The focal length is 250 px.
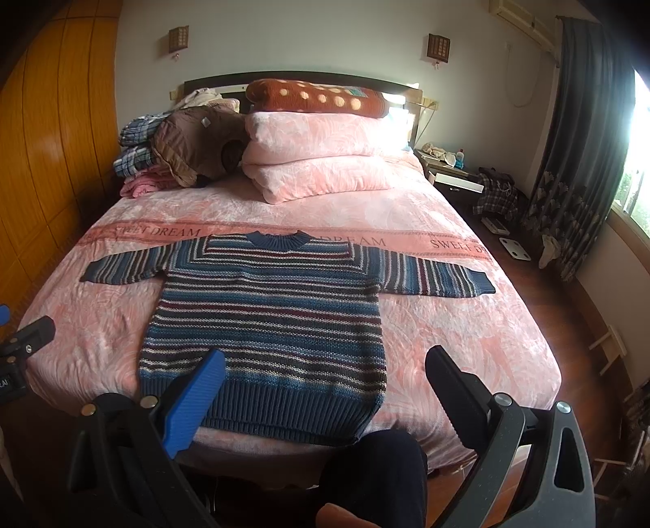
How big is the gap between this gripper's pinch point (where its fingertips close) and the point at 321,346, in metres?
0.343

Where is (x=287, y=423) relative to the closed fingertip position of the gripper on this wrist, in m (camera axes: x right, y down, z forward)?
(-0.058, 0.188, 0.201)

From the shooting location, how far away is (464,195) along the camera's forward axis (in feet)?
5.490

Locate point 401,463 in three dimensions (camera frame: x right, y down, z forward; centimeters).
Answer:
(11.4, 27.7, 28.0)

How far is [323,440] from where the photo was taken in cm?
31.6

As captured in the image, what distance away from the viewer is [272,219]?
2.633 ft

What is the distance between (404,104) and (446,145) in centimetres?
55.6

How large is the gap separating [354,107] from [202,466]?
1215mm

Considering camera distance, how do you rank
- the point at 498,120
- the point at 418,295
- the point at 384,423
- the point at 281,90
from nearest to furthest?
the point at 384,423, the point at 418,295, the point at 281,90, the point at 498,120

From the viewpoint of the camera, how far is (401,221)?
2.879 ft

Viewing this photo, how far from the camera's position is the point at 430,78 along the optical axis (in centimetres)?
144.2

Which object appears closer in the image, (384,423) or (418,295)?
(384,423)

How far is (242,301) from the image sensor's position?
525mm

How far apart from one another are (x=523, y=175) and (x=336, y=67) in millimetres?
2199

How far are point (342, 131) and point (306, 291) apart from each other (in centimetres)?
64.1

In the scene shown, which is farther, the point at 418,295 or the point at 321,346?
the point at 418,295

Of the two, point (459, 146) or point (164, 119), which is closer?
point (164, 119)

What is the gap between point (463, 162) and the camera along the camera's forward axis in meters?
1.874

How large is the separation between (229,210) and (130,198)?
64.6 cm

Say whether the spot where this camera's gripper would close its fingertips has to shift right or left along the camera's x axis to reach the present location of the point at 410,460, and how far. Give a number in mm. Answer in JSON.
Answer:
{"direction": "right", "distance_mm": 130}

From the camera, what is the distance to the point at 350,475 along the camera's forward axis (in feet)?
0.896

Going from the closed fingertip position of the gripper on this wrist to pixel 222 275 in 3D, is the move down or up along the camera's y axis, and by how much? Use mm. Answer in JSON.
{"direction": "up", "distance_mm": 38}

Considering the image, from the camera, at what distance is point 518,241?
1.840 m

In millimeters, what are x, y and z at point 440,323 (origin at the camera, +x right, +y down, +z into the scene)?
(271, 111, 531)

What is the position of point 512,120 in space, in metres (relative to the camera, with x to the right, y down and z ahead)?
(1.838, -1.527, 1.555)

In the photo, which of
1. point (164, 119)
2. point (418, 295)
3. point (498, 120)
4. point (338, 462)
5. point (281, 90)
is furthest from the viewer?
point (498, 120)

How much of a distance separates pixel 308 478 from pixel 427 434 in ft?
0.913
